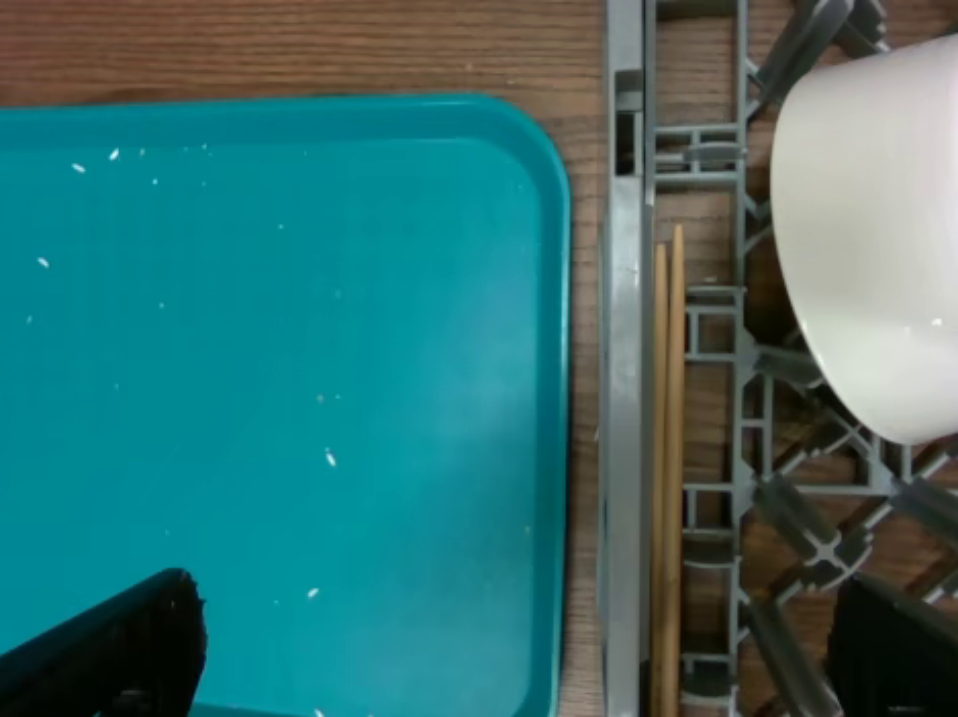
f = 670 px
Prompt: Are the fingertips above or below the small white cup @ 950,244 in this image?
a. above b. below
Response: b

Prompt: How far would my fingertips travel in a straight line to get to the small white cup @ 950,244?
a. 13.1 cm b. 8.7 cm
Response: a

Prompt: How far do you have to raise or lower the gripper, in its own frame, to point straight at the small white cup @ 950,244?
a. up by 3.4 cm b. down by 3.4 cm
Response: a

